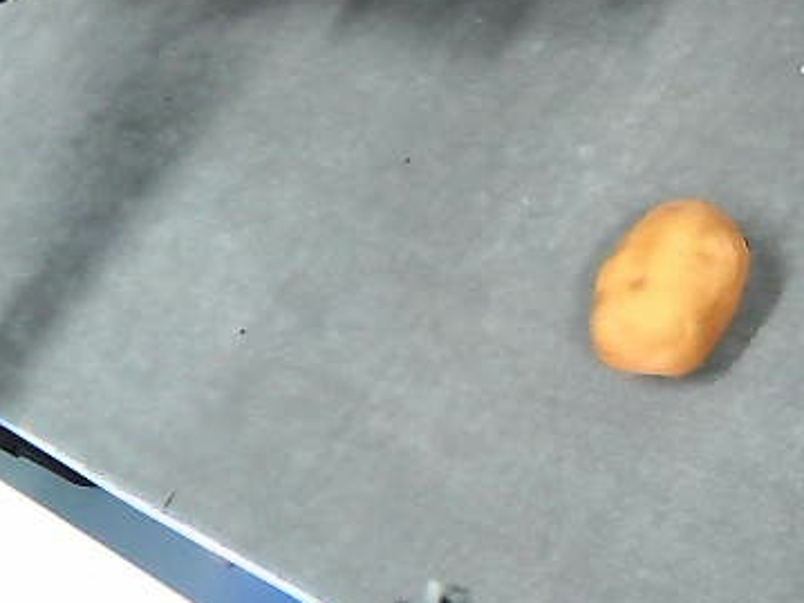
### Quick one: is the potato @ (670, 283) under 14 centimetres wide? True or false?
True.

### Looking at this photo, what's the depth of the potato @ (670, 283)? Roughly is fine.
About 0.44 metres.

